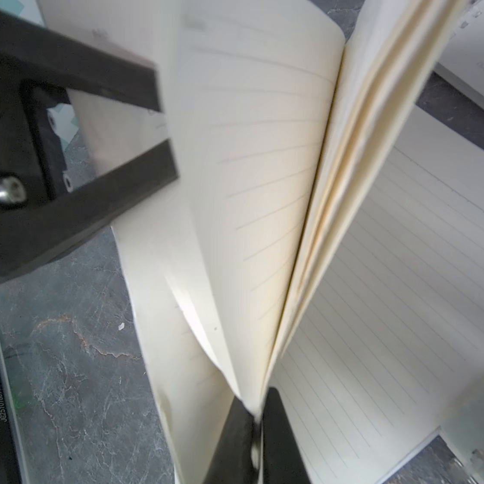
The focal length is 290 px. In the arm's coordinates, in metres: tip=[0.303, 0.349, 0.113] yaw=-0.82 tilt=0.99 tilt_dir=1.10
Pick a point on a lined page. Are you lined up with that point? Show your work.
Lined page: pixel (469, 255)
Spot straight below the gripper: (332, 408)
Offset right in the picture ≈ 0.087 m
Offset up in the picture ≈ 0.074 m
Picture right, in the arm's axes = (cos(yaw), sin(yaw)) = (cos(-0.82), sin(-0.82)) = (0.682, -0.731)
Picture up, in the arm's axes = (-sin(yaw), cos(yaw)) = (0.731, 0.682)
Move = offset right × picture right + offset up × picture up = 0.087 × (0.682, -0.731) + 0.074 × (0.731, 0.682) = (0.113, -0.013) m
New position = tip + move = (0.303, 0.349) + (0.113, -0.013) = (0.416, 0.336) m
Length of the move = √(0.113² + (-0.013)²) = 0.114 m
Lined up (within 0.02 m)? 0.114 ≥ 0.02, so no
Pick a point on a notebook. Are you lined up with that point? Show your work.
Notebook: pixel (377, 257)
Spot straight below the gripper: (332, 408)
Offset right in the picture ≈ 0.039 m
Offset up in the picture ≈ 0.083 m
Picture right, in the arm's axes = (cos(yaw), sin(yaw)) = (cos(-0.82), sin(-0.82)) = (0.682, -0.731)
Picture up, in the arm's axes = (-sin(yaw), cos(yaw)) = (0.731, 0.682)
Move = offset right × picture right + offset up × picture up = 0.039 × (0.682, -0.731) + 0.083 × (0.731, 0.682) = (0.087, 0.028) m
New position = tip + move = (0.303, 0.349) + (0.087, 0.028) = (0.390, 0.377) m
Length of the move = √(0.087² + 0.028²) = 0.091 m
Lined up (within 0.02 m)? 0.091 ≥ 0.02, so no
